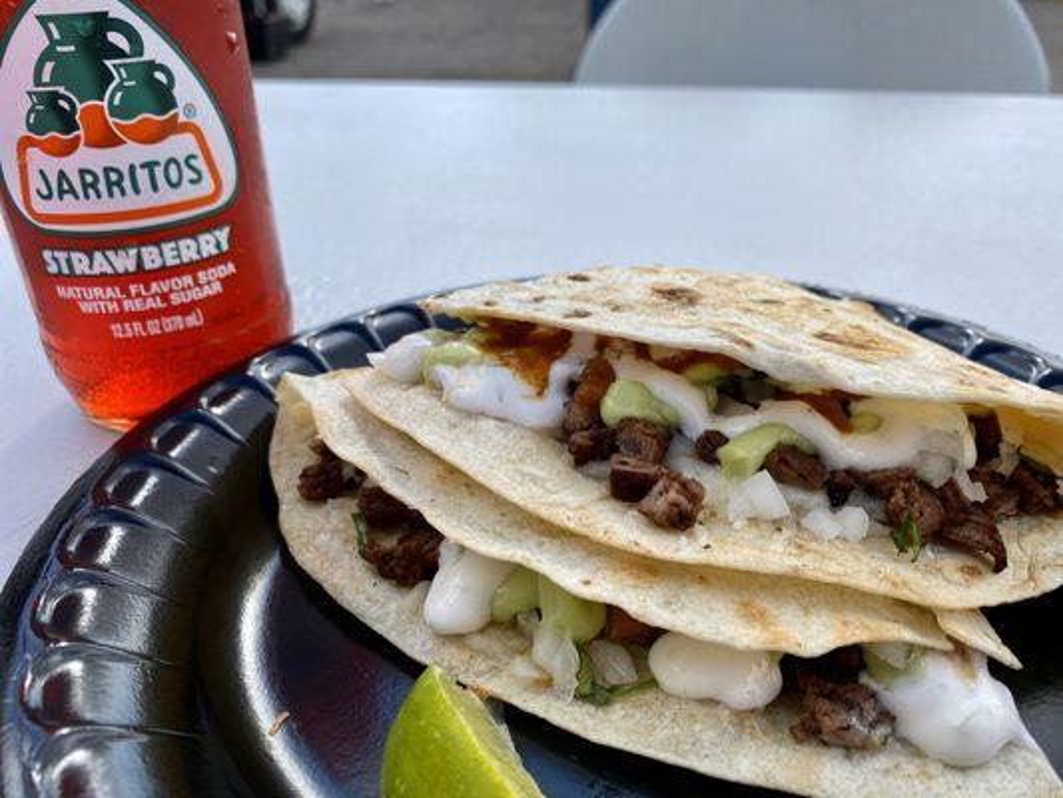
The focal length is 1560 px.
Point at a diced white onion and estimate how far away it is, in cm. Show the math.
Position in the image: (557, 659)
Opposite edges: (541, 623), (571, 699)
Span in the image = √((571 - 541)² + (699 - 623)²) = 82 px
Actual span ≈ 1.5 cm
Distance = focal length · actual span / span in the image = 1560 · 1.5 / 82 = 28.5 cm
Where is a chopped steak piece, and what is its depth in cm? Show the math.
Position in the image: (842, 717)
Opposite edges: (802, 709), (892, 725)
Span in the image = √((892 - 802)² + (725 - 709)²) = 91 px
Actual span ≈ 1.6 cm
Distance = focal length · actual span / span in the image = 1560 · 1.6 / 91 = 27.4 cm
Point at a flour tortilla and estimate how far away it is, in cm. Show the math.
Position in the image: (623, 571)
Opposite edges: (282, 392), (1018, 661)
Span in the image = √((1018 - 282)² + (661 - 392)²) = 784 px
Actual span ≈ 14.1 cm
Distance = focal length · actual span / span in the image = 1560 · 14.1 / 784 = 28.1 cm
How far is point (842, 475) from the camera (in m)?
0.29
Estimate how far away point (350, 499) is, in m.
0.33
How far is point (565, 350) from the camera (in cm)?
32.1
